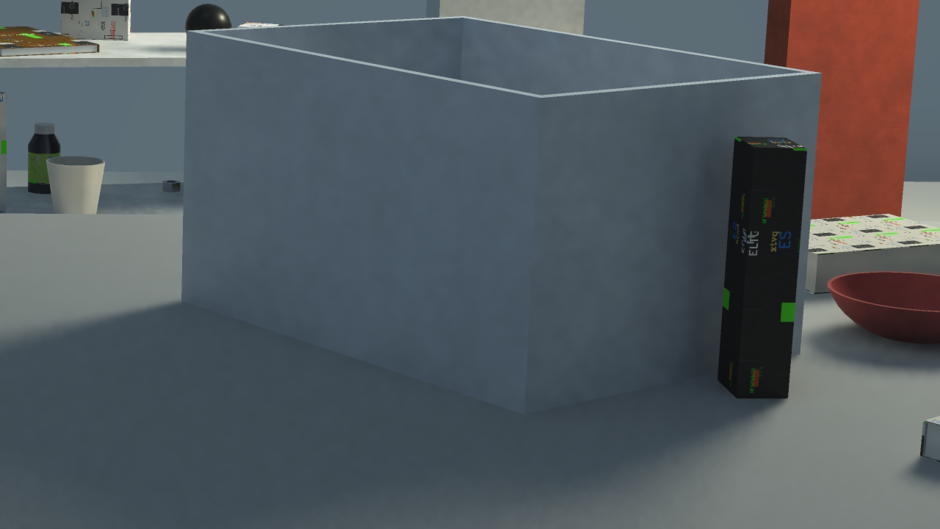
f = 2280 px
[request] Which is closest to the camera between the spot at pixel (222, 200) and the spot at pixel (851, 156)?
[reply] Closer: the spot at pixel (222, 200)
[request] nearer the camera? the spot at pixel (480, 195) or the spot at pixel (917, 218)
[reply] The spot at pixel (480, 195), it seems.
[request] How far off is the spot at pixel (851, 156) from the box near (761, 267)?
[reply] Roughly 285 cm in a straight line.
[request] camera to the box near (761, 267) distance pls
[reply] I'd say 162 cm.
